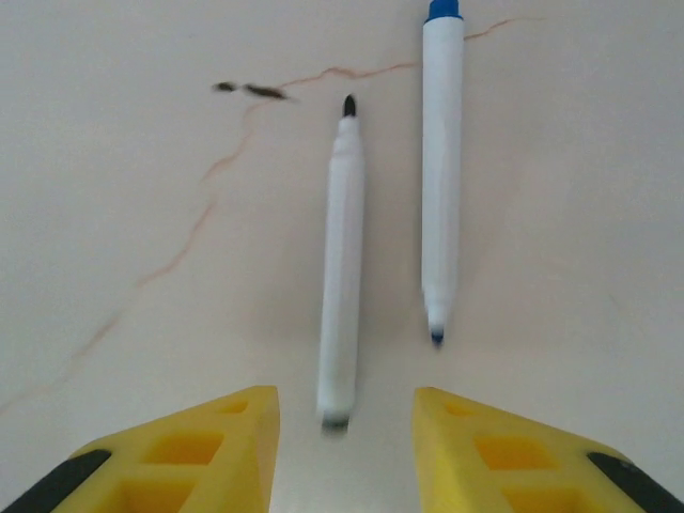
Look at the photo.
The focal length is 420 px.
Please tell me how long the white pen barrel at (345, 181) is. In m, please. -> 0.084 m
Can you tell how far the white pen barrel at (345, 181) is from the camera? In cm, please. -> 11.3 cm
